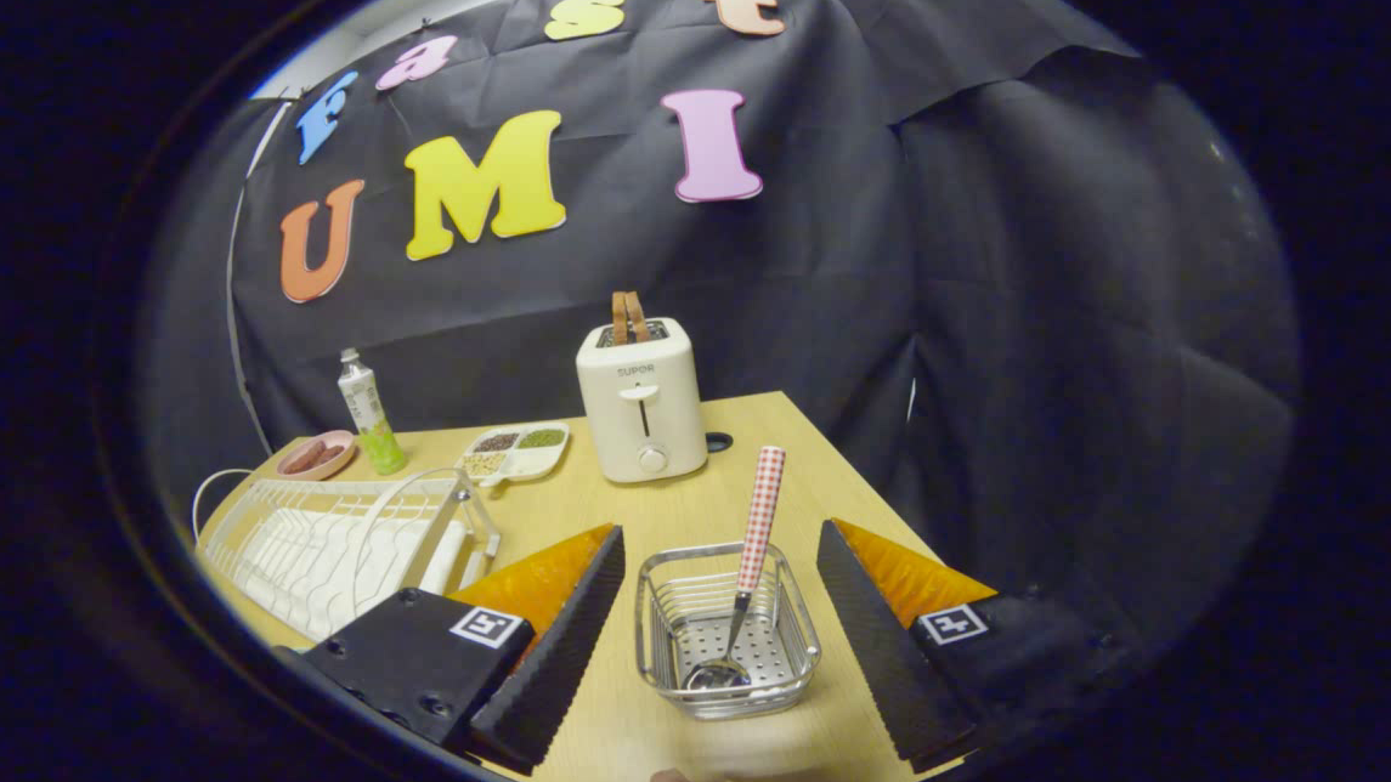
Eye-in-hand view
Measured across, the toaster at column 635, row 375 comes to 12.1 cm.
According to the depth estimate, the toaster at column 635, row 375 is 38.0 cm from the camera.
